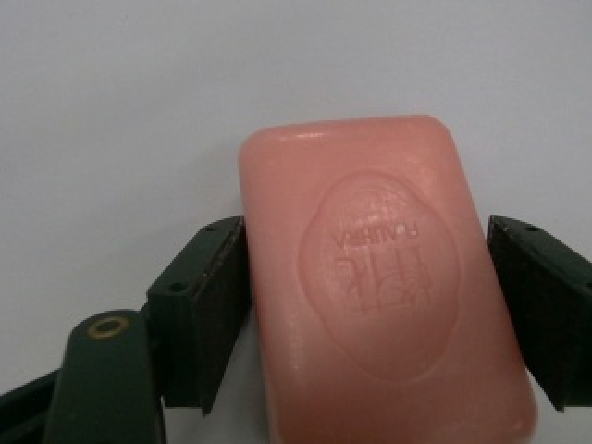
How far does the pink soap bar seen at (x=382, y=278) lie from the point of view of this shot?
83 mm
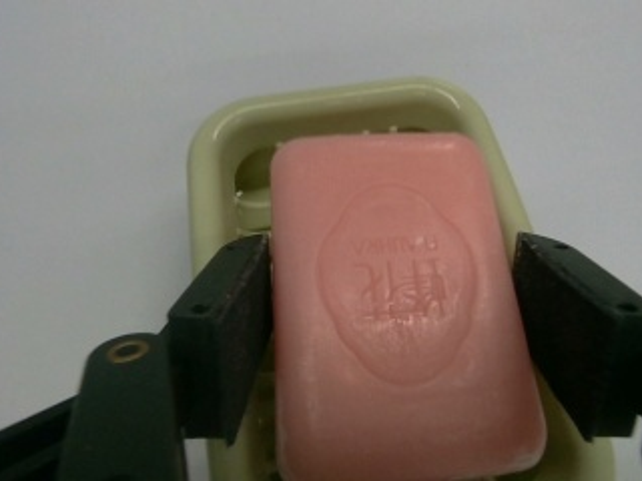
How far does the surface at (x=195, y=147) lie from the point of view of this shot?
121 mm
